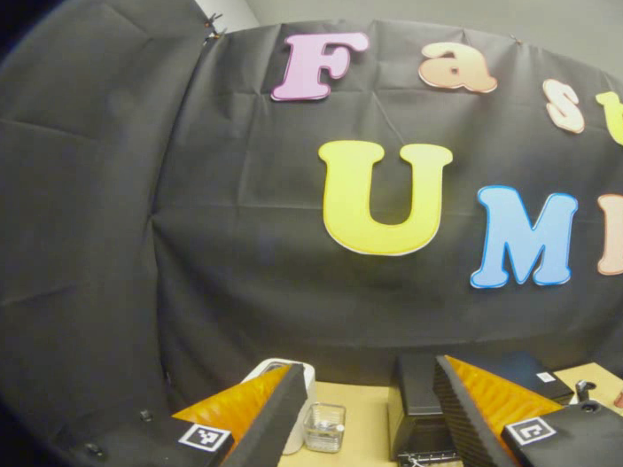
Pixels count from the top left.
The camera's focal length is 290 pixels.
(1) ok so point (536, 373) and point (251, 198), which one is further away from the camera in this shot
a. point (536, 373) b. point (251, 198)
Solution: b.
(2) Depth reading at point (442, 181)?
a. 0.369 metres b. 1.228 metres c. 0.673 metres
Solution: c.
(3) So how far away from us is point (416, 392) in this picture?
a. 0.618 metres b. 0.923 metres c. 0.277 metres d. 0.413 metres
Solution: d.
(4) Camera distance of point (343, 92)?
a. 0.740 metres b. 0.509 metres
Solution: a.
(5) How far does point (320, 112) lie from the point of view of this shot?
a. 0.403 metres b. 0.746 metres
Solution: b.
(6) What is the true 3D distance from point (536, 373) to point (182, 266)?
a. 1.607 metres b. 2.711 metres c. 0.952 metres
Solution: c.
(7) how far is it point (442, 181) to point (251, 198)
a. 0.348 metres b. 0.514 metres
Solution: b.
